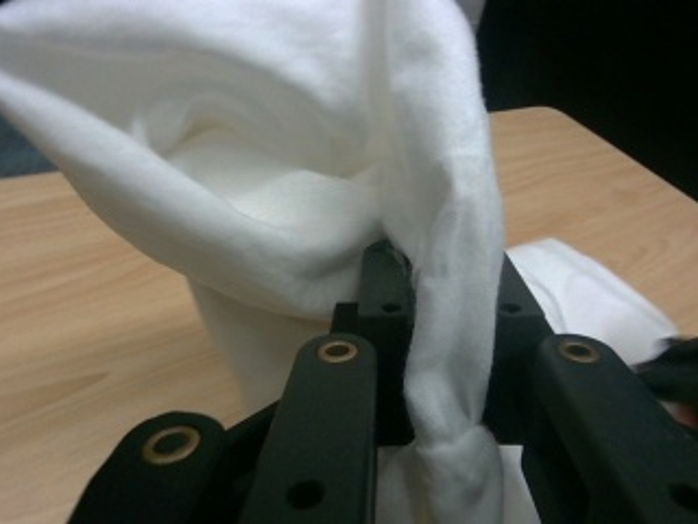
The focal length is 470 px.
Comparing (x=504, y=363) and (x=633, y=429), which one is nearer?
(x=633, y=429)

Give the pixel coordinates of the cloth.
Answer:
(284,186)

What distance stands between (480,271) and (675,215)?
48.5 centimetres

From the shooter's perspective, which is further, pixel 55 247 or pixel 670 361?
pixel 55 247

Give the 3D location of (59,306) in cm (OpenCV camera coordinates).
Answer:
(-16.9, 2.6, 29.0)

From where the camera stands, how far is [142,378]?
26.2cm

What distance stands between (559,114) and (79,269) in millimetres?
561

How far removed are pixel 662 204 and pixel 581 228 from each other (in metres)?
0.128

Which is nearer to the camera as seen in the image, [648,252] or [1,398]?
[1,398]

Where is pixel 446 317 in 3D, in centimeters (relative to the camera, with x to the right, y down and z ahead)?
(1.6, 0.9, 7.8)

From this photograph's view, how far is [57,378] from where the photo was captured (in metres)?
0.256

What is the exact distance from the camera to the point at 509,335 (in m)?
0.079

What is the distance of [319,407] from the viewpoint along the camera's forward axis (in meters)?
0.062

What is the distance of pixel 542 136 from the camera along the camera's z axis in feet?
1.758

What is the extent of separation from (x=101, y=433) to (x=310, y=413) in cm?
22.1

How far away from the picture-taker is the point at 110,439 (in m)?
0.236

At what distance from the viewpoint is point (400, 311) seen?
83 mm

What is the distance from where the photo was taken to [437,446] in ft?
0.247
